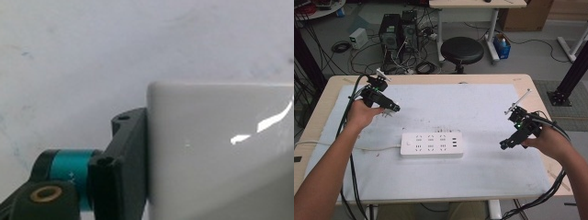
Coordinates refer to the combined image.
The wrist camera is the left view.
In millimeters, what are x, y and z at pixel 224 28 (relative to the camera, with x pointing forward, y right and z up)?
(228, 53, 56)

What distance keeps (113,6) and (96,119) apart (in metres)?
0.078

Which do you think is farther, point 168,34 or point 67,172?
point 168,34

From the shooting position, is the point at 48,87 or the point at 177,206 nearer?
the point at 177,206

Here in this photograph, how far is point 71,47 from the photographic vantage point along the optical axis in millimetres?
231

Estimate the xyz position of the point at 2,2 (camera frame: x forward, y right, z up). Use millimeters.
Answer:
(241, -93, 70)

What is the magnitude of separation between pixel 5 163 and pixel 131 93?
8.7 centimetres

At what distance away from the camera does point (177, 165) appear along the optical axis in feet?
0.305

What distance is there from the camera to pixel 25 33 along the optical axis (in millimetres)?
235

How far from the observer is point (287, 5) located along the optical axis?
0.750 ft

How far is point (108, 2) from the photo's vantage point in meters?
0.237

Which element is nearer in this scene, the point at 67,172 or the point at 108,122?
the point at 67,172

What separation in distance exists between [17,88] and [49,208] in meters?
0.171

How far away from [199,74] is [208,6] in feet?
0.163

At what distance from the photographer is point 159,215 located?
0.308 feet

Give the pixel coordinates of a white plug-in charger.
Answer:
(231, 170)

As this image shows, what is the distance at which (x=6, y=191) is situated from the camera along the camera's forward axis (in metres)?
0.212

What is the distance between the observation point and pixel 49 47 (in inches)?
9.12
